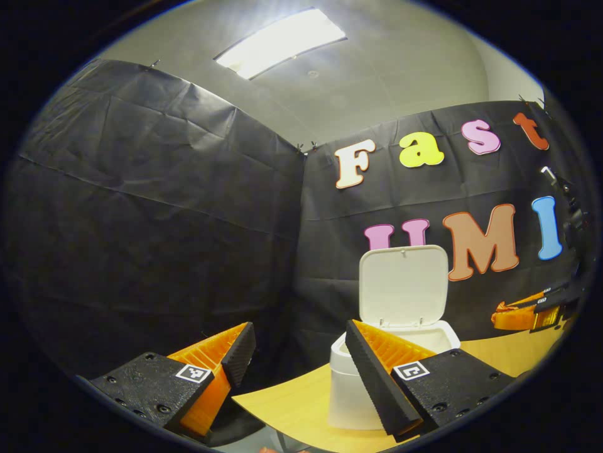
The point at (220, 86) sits 53 inches from the camera.
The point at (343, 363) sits 10 inches from the camera.
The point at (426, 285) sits 14 inches from the camera.
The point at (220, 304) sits 25 inches from the camera.
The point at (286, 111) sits 71 inches from the camera.
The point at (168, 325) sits 18 inches from the camera.
